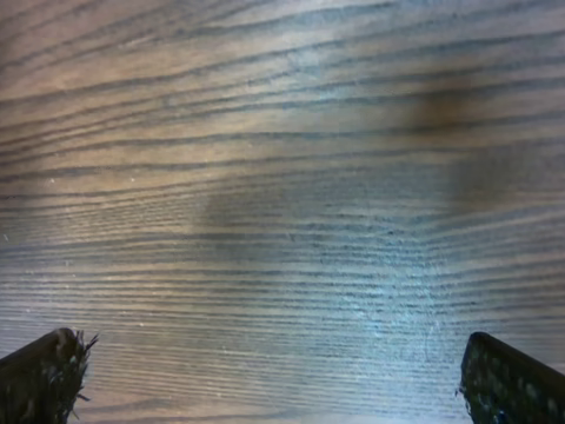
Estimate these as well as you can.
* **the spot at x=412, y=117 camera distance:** 118 mm
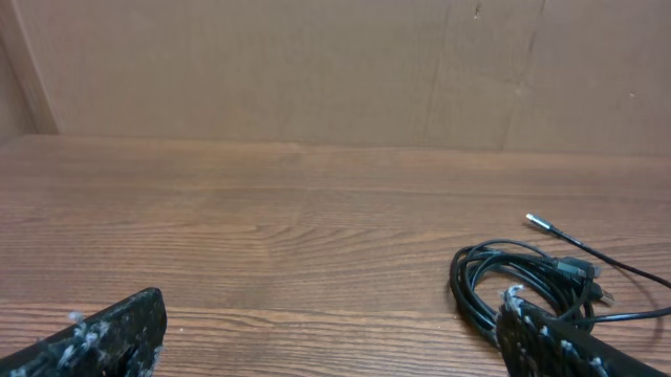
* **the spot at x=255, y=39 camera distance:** 540 mm
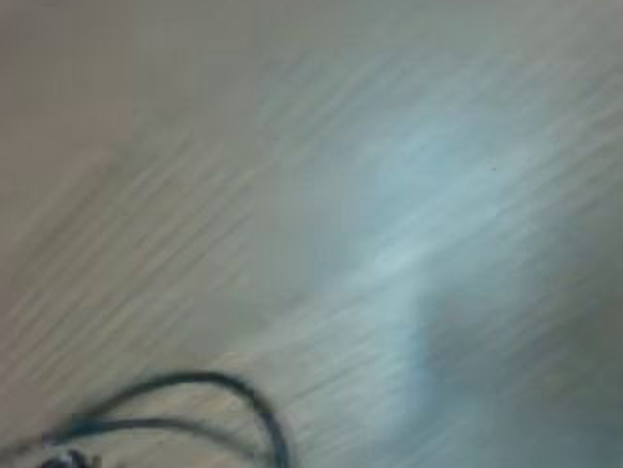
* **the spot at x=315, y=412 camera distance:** 289 mm
